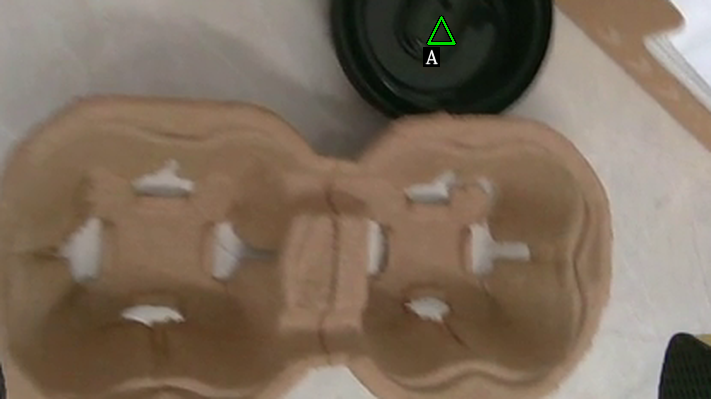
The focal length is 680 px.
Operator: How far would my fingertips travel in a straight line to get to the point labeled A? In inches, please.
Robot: 8.1
